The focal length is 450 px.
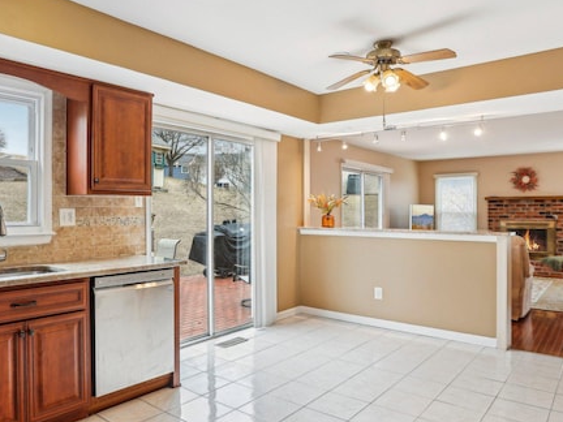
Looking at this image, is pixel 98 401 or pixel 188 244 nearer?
pixel 98 401

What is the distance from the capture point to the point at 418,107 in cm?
402

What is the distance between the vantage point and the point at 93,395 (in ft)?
8.75

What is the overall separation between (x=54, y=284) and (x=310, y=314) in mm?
3364

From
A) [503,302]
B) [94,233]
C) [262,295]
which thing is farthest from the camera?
[262,295]

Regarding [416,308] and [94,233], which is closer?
[94,233]

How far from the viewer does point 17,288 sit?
2307mm

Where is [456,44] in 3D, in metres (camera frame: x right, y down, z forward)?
(1.26, -1.19, 3.28)

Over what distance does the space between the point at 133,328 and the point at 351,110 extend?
9.38ft

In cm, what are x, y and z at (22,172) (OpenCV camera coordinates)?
(-172, -25, 290)

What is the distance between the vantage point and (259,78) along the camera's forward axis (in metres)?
3.85

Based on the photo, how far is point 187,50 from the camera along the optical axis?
10.5 feet

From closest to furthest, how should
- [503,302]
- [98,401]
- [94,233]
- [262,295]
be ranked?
[98,401] → [94,233] → [503,302] → [262,295]

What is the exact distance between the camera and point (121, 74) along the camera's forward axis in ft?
9.57

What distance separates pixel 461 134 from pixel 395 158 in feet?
7.43

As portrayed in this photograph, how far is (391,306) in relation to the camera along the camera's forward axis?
15.4 ft

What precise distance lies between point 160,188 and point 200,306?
1.25 m

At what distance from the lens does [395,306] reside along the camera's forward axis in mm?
4682

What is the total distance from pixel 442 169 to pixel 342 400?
26.3ft

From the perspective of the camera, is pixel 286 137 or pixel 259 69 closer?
pixel 259 69

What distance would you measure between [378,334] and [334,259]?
3.26ft

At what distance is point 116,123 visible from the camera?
10.1 feet

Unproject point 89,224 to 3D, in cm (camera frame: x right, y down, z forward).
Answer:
(-141, 10, 321)
